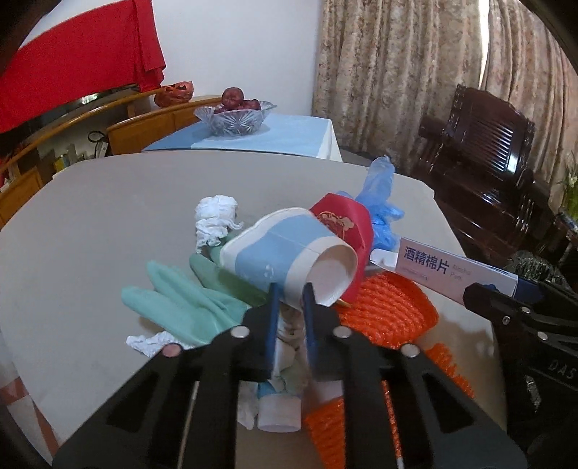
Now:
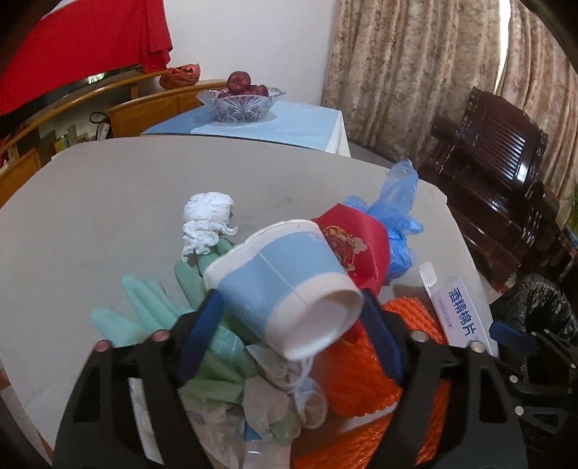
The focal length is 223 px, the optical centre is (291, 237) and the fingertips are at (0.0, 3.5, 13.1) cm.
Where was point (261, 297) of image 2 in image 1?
[278, 257]
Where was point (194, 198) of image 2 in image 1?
[204, 201]
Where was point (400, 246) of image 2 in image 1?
[384, 229]
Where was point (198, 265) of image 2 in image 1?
[209, 256]
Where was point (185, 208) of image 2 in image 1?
[197, 209]
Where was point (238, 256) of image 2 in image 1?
[250, 236]
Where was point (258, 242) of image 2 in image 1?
[265, 224]
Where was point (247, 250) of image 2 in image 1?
[257, 231]
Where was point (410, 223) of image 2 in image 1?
[391, 210]
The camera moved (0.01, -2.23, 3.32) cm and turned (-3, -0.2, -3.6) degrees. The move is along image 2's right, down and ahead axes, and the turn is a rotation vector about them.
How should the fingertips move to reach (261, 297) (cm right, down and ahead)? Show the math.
Same point in image 1: (278, 257)
Lens distortion: small
Without the rotation = (278, 257) rotated by (3, 0.2, 3.6) degrees = (278, 244)
Parallax in y = 244 - 297 = -53 px
Pixels from centre = 244 - 237 = 7 px
Depth = (focal length × move down - pixels from centre × move ahead) / parallax = (223 × (-2.23) - 7 × 3.32) / (-53) = (-497.29 - 23.24) / (-53) = -520.53 / (-53) = 9.8 cm
Right of the camera = (x - centre x) × depth / focal length = (261 - 291) × 9.8 / 223 = -1.3 cm
Down from the camera = (y - centre y) × depth / focal length = (297 - 237) × 9.8 / 223 = 2.6 cm
Offset = (right, down, depth) - fingertips = (-1.3, 2.6, 9.8) - (0.0, 3.5, 13.1) = (-1.3, -0.9, -3.3) cm
If I closed now, would that point be between the fingertips? maybe
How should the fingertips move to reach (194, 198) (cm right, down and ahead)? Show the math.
Same point in image 1: (204, 201)
Lens distortion: too large to triangulate
Depth ≈ 20.9 cm
Right of the camera ≈ -9.9 cm
Down from the camera ≈ -3.9 cm
Offset = (right, down, depth) - fingertips = (-9.9, -3.9, 20.9) - (0.0, 3.5, 13.1) = (-9.9, -7.4, 7.8) cm
If I closed now, would that point be between the fingertips? no
